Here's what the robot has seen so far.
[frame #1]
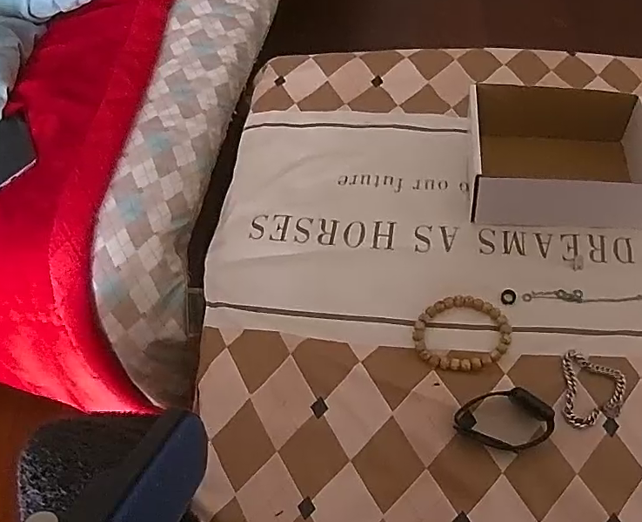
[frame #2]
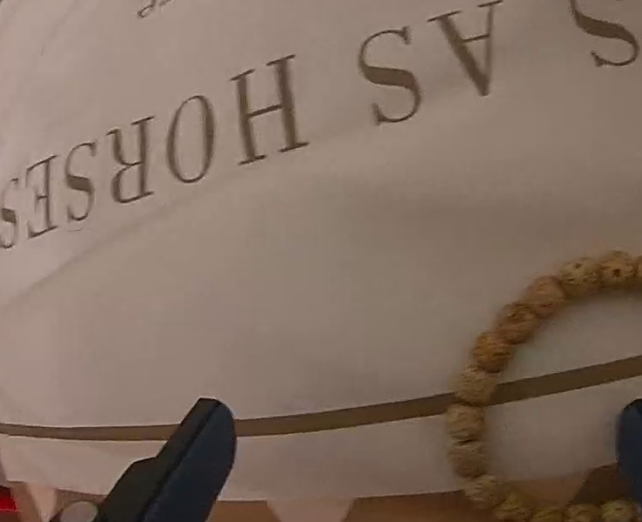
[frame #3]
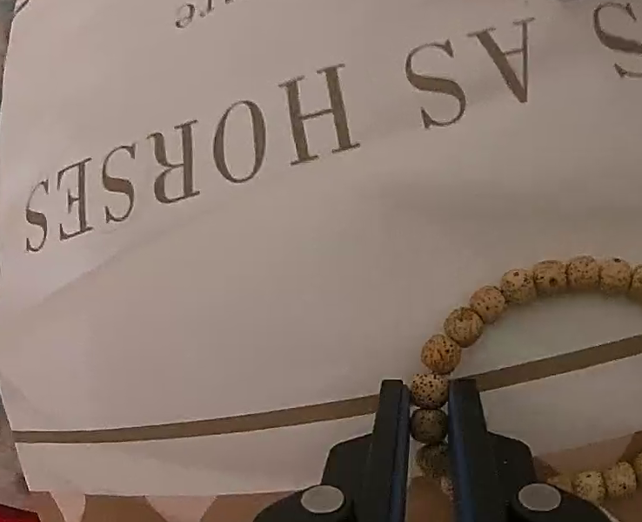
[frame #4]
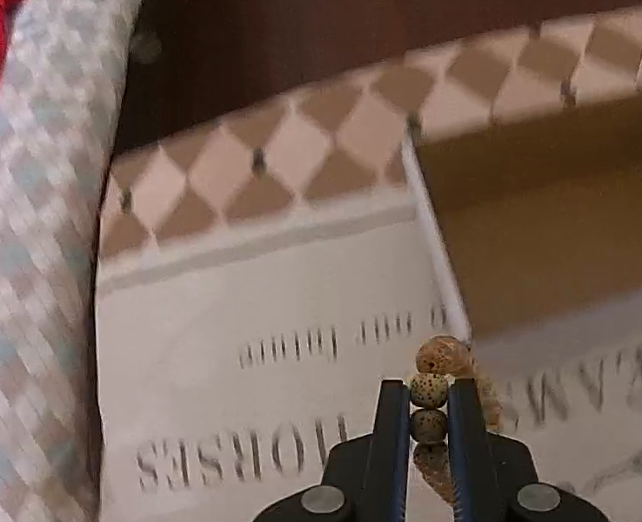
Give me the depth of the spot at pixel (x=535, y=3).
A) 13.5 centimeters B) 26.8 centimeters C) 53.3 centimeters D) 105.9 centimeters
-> D) 105.9 centimeters
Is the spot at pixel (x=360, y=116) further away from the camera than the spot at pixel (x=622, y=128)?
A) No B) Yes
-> B) Yes
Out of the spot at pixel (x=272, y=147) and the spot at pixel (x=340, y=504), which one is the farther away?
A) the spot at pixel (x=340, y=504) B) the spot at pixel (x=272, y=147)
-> B) the spot at pixel (x=272, y=147)
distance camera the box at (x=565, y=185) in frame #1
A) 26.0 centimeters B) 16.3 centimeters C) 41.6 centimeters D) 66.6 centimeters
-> C) 41.6 centimeters
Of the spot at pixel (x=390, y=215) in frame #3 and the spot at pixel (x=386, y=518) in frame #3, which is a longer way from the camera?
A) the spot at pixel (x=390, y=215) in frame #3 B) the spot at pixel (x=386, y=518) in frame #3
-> A) the spot at pixel (x=390, y=215) in frame #3
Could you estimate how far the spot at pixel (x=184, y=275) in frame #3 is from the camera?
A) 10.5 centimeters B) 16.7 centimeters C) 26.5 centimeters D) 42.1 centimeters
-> B) 16.7 centimeters
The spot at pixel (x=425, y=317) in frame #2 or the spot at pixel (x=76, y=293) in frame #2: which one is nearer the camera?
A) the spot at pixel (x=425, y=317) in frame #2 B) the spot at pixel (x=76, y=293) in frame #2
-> A) the spot at pixel (x=425, y=317) in frame #2
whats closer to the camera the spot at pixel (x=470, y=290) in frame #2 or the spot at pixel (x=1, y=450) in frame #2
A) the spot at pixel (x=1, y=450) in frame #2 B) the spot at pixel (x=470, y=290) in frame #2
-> B) the spot at pixel (x=470, y=290) in frame #2
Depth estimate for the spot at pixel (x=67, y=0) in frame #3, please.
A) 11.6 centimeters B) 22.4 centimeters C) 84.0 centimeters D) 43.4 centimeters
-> B) 22.4 centimeters
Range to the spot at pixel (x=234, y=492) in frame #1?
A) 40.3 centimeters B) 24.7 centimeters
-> A) 40.3 centimeters
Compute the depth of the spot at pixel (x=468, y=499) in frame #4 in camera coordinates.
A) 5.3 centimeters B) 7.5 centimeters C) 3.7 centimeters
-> B) 7.5 centimeters
